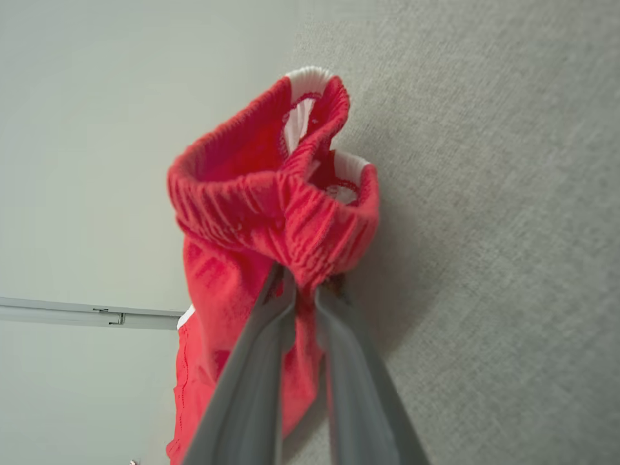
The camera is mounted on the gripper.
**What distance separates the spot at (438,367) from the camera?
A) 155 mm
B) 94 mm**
B

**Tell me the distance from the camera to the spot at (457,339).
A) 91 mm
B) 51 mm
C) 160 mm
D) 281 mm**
A

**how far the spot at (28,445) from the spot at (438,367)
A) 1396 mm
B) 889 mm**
A

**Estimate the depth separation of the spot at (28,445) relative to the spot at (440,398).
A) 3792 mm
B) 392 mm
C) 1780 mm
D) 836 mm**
D

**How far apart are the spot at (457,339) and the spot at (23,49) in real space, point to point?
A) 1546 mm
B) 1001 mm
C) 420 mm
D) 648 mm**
D

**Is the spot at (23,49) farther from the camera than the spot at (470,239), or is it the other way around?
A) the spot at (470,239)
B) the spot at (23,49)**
B

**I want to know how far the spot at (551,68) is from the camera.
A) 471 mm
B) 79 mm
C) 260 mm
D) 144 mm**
B

